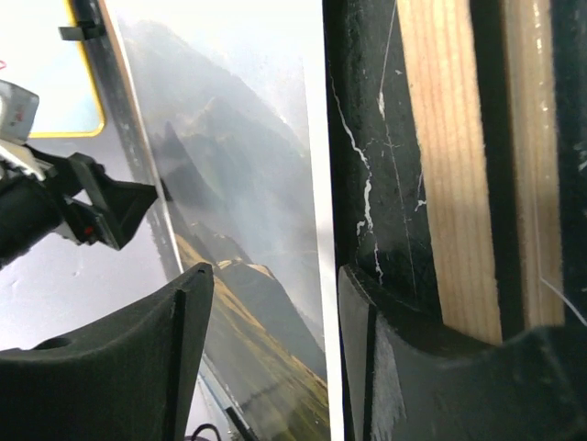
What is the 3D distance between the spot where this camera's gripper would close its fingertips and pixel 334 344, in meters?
0.053

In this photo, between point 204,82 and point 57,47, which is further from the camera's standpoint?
point 57,47

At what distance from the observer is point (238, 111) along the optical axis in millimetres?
191

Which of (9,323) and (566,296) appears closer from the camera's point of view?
(566,296)

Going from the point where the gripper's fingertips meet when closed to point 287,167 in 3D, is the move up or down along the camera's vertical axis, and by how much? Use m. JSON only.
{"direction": "up", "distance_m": 0.041}

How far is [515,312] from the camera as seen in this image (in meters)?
0.082

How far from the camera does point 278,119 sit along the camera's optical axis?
161mm

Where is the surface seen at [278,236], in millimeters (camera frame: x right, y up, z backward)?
(-8, -8, -200)

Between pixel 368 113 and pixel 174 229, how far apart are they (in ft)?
1.185

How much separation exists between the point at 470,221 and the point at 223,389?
533 millimetres

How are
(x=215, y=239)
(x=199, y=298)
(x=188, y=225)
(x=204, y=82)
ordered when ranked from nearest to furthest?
(x=199, y=298) < (x=204, y=82) < (x=215, y=239) < (x=188, y=225)

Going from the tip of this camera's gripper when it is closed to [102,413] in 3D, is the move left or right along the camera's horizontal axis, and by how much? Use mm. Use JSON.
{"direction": "left", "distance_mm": 21}

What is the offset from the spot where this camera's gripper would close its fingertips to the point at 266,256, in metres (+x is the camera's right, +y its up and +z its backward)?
(-0.008, -0.001, -0.074)

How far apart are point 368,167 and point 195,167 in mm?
187

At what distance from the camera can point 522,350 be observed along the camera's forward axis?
0.114ft

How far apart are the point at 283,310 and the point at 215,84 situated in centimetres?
12.9

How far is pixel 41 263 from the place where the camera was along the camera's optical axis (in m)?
0.597

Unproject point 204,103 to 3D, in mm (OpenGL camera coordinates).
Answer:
(-52, 67, -229)

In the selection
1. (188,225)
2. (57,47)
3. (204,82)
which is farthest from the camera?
(57,47)

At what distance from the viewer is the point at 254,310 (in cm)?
28.0

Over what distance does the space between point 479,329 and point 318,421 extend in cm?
18.4

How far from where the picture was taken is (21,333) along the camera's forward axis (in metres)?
0.604

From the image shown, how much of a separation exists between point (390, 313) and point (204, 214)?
237 mm

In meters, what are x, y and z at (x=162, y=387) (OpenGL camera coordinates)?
(-0.028, -0.035, -0.084)

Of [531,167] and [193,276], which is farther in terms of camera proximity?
[193,276]

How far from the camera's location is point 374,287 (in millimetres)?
114

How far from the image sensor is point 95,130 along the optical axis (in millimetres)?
487
